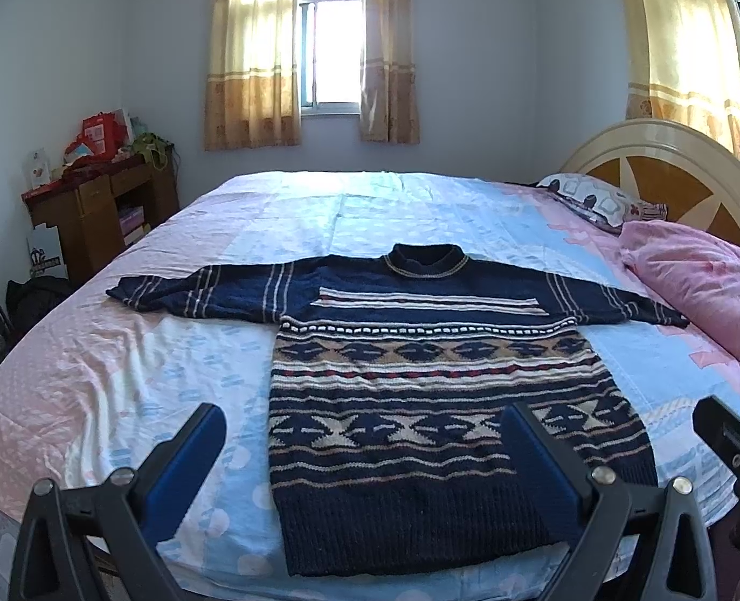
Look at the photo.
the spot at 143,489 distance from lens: 5.7 cm
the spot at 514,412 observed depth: 9.9 cm
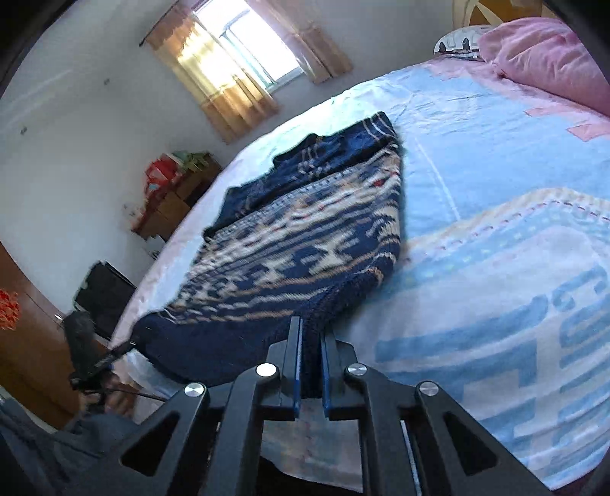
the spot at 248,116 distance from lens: 200.8 cm
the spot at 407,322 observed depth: 13.0 cm
